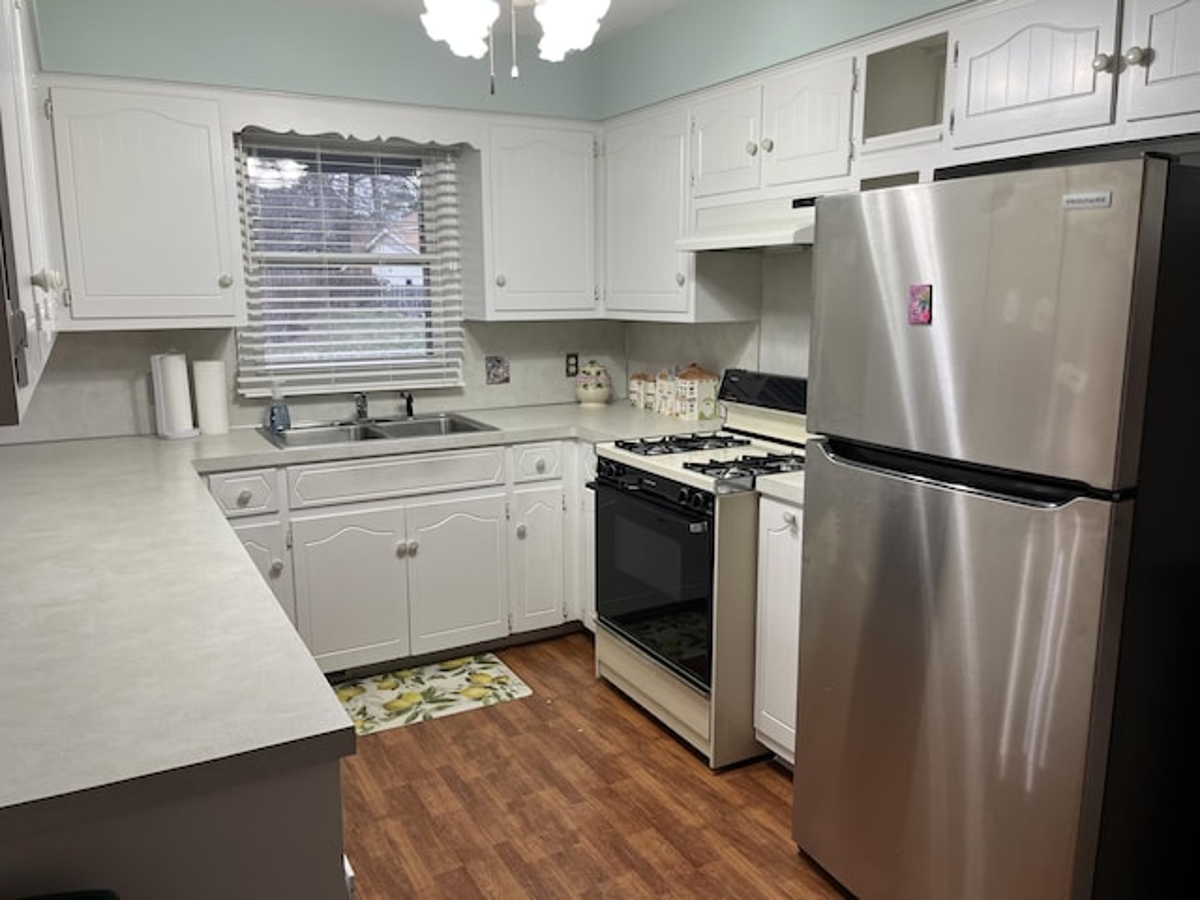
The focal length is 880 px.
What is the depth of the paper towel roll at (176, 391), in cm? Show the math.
Edge pixels: (167, 353), (176, 438)
Physical size ≈ 31.9 cm
Size in pixels = √((176 - 167)² + (438 - 353)²) = 85 px
Distance from the camera = focal length · physical size / size in pixels = 880 · 31.9 / 85 = 330.3 cm
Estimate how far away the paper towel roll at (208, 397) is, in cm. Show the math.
Edge pixels: (208, 359), (214, 435)
Physical size ≈ 29.3 cm
Size in pixels = √((214 - 208)² + (435 - 359)²) = 76 px
Distance from the camera = focal length · physical size / size in pixels = 880 · 29.3 / 76 = 339.3 cm
